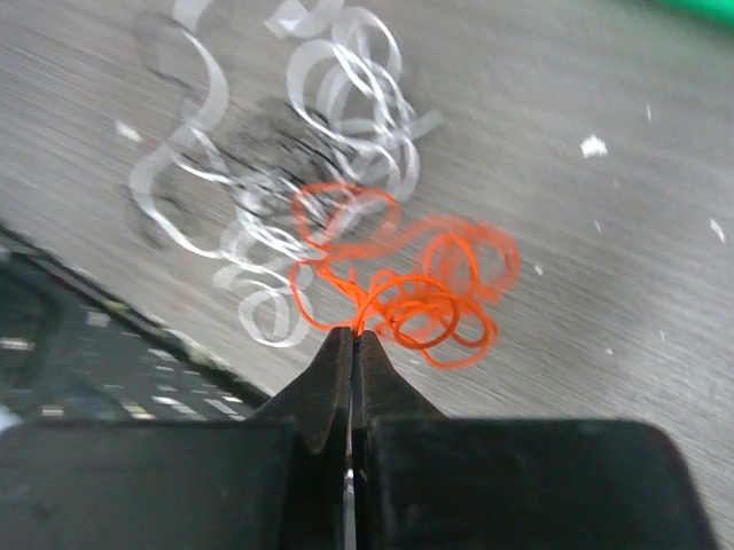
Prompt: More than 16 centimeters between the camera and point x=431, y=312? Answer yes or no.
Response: yes

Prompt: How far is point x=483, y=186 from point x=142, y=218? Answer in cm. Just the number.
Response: 21.5

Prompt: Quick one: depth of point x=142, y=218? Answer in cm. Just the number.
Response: 31.8

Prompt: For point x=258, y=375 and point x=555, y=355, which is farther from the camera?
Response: point x=258, y=375

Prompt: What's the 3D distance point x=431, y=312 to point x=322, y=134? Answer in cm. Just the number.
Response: 11.2

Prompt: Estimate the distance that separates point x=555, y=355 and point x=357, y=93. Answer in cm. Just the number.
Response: 17.3

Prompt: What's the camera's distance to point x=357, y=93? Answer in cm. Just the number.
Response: 27.4

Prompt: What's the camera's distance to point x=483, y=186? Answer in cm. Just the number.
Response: 25.2

